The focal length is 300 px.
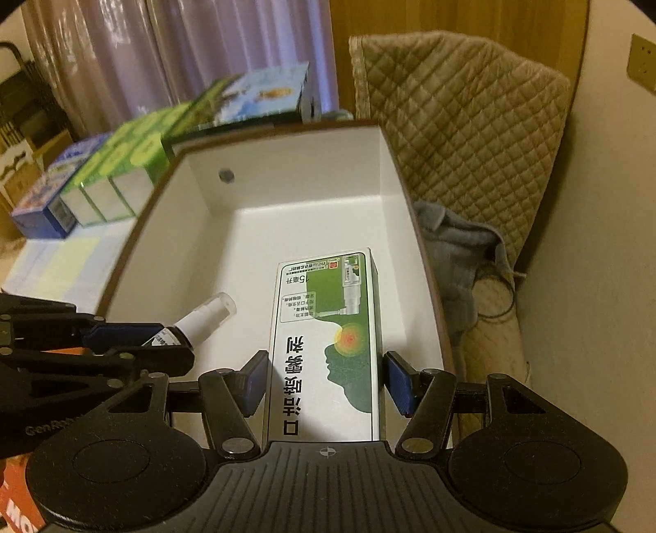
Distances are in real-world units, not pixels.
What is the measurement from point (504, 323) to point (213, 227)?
2.031ft

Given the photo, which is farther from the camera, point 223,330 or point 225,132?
point 225,132

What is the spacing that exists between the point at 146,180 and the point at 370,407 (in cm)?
45.6

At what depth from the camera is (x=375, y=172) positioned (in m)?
0.367

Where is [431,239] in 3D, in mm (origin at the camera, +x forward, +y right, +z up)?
(591, 214, 90)

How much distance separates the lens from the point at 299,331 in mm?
133

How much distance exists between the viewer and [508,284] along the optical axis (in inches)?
25.95

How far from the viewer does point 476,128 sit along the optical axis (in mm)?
459

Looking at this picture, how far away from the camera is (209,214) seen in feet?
1.342

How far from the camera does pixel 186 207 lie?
1.121 feet

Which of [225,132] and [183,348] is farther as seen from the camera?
[225,132]

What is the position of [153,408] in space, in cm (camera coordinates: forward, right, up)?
(6.5, -4.4, -3.2)

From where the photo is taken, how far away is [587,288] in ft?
1.483

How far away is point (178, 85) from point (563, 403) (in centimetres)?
184.5

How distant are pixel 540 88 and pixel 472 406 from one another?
1.880 feet

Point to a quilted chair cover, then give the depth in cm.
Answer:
[458, 122], 45.6 cm

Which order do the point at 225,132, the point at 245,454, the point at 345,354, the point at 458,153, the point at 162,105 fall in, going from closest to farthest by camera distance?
the point at 245,454, the point at 345,354, the point at 225,132, the point at 458,153, the point at 162,105

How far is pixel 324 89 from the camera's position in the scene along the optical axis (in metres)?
1.238
